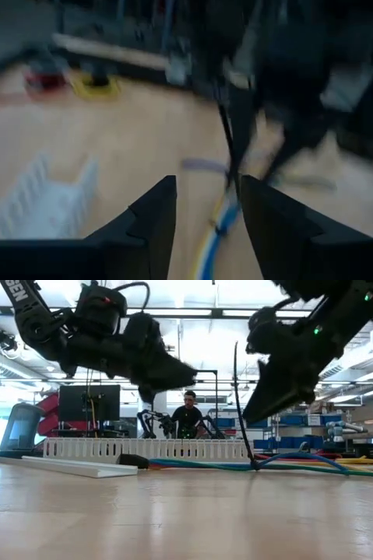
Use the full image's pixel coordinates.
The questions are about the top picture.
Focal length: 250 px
the spot at pixel (90, 103) z-depth (inches): 17
the spot at pixel (328, 172) z-depth (inches): 16
the spot at pixel (217, 140) z-depth (inches): 16
